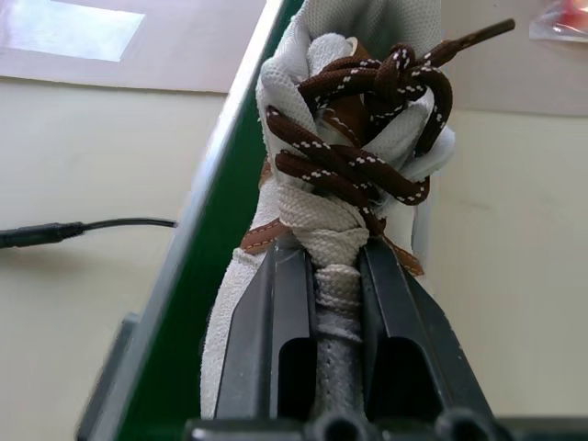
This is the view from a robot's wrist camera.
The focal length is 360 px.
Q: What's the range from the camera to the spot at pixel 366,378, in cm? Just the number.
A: 6.8
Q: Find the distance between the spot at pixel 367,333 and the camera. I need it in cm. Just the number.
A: 6.8
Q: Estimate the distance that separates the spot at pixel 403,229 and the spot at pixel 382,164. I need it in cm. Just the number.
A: 2.6
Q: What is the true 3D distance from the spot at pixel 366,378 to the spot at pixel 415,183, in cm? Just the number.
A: 4.7
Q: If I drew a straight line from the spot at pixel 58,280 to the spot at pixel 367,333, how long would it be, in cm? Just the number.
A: 19.6
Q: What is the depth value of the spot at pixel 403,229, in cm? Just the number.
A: 9.8
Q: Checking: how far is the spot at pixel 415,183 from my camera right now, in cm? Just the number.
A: 8.8
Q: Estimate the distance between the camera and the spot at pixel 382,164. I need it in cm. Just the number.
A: 7.9
